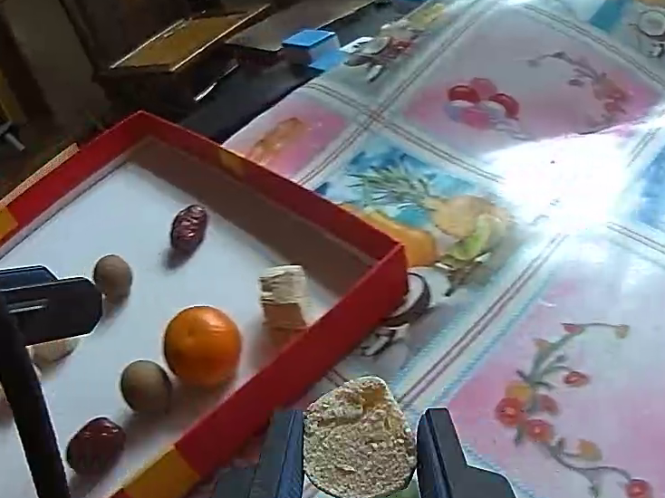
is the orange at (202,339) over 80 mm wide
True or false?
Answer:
false
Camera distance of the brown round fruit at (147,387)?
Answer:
216 mm
